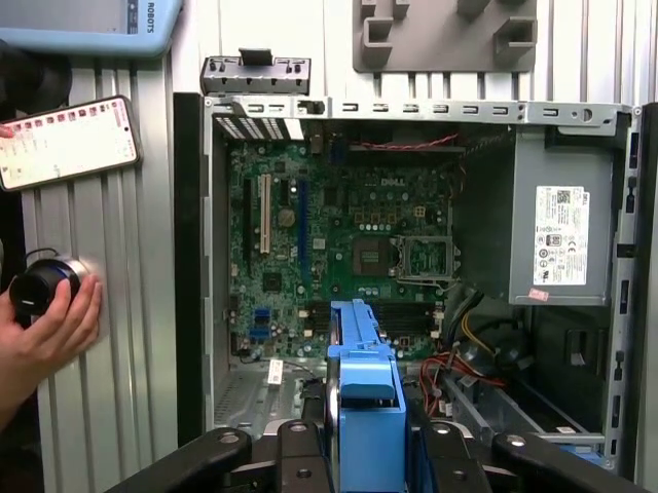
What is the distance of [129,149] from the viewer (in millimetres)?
455

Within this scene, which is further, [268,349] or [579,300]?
[268,349]

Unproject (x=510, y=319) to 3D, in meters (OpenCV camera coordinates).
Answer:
(0.214, 0.081, 0.478)

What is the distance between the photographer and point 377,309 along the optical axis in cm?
45.9

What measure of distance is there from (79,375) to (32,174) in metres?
0.243

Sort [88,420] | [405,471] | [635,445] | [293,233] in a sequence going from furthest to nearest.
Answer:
[88,420], [293,233], [635,445], [405,471]

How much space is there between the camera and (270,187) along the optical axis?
45.3cm

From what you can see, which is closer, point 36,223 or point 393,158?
point 393,158

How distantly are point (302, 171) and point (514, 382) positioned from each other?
33.3 cm

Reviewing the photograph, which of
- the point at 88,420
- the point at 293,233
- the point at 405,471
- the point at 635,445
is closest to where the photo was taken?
the point at 405,471

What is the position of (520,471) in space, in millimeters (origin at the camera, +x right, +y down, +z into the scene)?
(48, 55, 100)

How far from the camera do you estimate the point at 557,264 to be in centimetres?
32.0

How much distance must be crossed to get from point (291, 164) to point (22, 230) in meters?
0.377

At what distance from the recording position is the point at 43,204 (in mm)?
473

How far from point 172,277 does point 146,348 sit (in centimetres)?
9.2

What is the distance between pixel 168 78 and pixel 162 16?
64 millimetres

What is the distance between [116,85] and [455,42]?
0.390 meters

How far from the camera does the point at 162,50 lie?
43.5cm

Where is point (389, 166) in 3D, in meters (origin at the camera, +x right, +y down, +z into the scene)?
(0.065, -0.092, 0.442)

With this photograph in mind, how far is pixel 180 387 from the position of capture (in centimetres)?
30.8

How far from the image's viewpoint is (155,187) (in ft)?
1.549

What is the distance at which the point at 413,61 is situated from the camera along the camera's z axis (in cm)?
45.7

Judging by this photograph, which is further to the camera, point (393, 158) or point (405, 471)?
point (393, 158)
